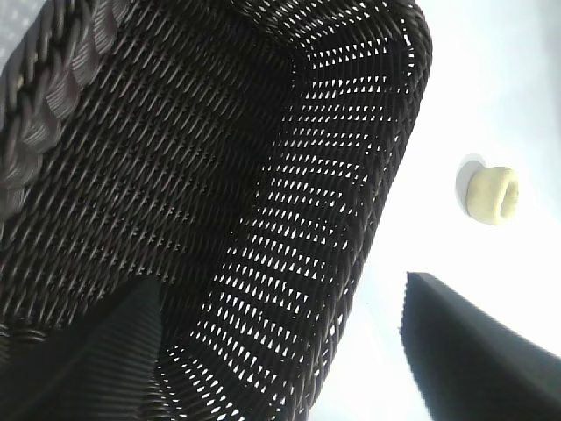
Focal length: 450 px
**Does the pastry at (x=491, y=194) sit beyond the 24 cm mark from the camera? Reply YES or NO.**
YES

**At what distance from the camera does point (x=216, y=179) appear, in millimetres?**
305 mm

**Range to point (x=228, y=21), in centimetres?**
30 cm

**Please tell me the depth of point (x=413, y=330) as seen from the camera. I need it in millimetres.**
117 mm

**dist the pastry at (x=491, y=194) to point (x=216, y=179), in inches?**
13 in

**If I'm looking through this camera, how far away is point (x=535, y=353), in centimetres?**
8 cm

